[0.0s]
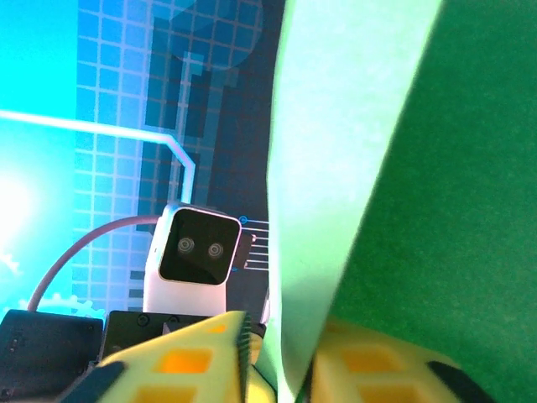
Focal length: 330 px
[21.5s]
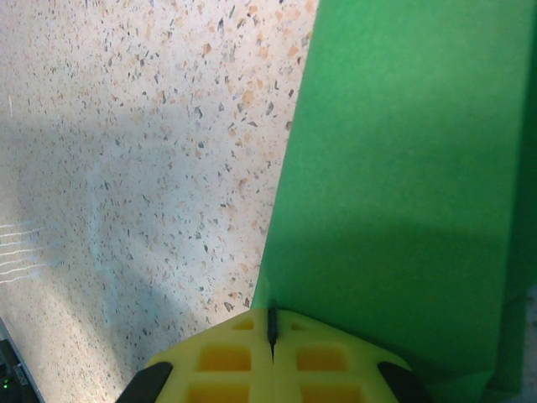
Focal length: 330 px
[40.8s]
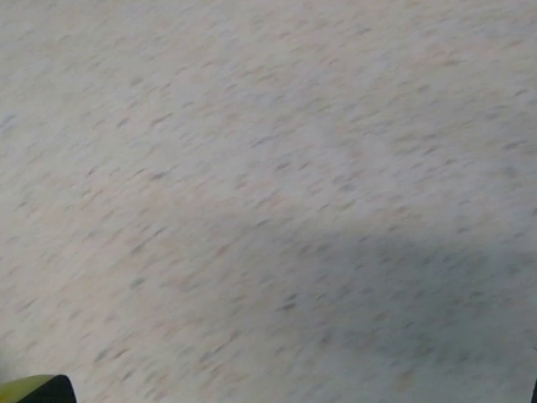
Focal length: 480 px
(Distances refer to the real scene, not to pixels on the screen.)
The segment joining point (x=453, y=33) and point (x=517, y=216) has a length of 131 millimeters.
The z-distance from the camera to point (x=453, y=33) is 295 millimeters.
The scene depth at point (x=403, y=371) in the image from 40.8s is 197 millimeters.
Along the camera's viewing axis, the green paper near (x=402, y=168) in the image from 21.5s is 65 millimeters out.
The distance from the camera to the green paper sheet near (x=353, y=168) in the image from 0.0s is 59 millimeters.
